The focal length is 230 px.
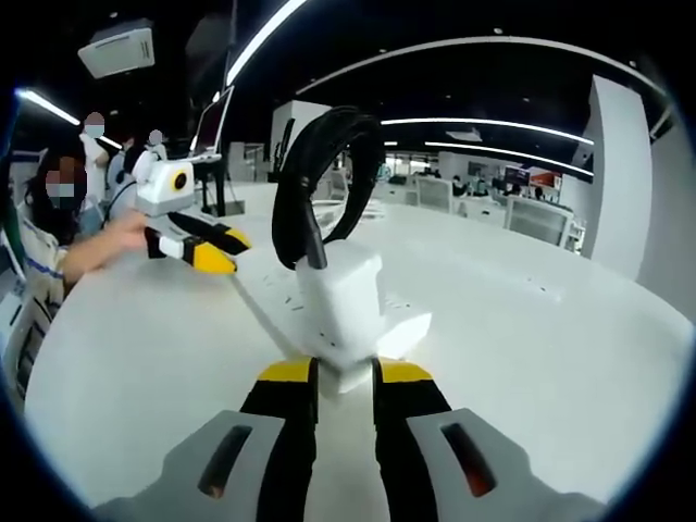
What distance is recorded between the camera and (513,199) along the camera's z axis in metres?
1.034

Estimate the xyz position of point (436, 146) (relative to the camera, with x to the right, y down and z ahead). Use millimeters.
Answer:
(1932, -2457, 4258)

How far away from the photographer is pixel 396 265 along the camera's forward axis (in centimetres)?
31.7

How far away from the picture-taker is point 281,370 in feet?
0.292

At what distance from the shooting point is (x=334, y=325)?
10.7 centimetres

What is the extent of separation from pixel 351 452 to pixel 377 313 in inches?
2.92

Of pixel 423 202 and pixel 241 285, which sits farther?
pixel 423 202

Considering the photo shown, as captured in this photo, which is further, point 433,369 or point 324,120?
point 433,369

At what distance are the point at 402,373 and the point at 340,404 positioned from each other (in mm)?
43

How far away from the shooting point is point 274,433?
0.164ft

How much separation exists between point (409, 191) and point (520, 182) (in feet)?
9.872

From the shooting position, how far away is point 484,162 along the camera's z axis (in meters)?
3.846

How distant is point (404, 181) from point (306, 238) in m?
3.731

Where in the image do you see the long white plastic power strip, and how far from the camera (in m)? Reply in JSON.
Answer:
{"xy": [337, 315], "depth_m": 0.104}

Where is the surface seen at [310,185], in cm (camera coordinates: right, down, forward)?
(-1.5, -3.0, 8.8)

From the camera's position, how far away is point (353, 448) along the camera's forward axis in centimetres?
8.2

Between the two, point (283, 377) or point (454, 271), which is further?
point (454, 271)

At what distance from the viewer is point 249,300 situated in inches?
7.96
